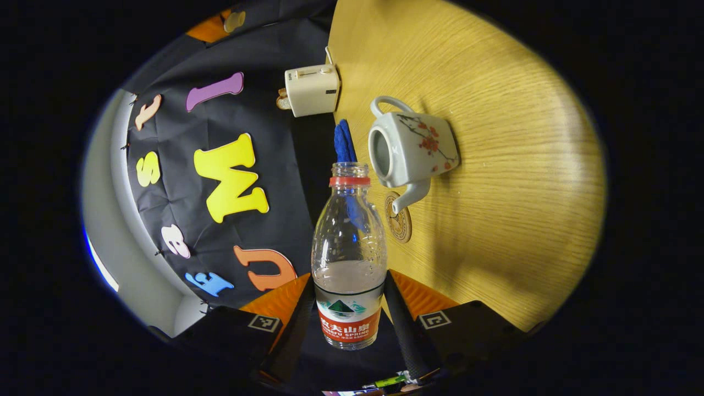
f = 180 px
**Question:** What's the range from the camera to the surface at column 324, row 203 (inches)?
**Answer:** I'd say 25.0 inches.

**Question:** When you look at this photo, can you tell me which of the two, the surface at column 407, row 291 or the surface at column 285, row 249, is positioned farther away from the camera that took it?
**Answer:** My answer is the surface at column 285, row 249.

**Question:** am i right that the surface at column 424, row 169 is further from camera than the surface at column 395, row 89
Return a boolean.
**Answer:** False

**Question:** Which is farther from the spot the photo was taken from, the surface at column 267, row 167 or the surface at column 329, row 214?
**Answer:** Probably the surface at column 267, row 167.

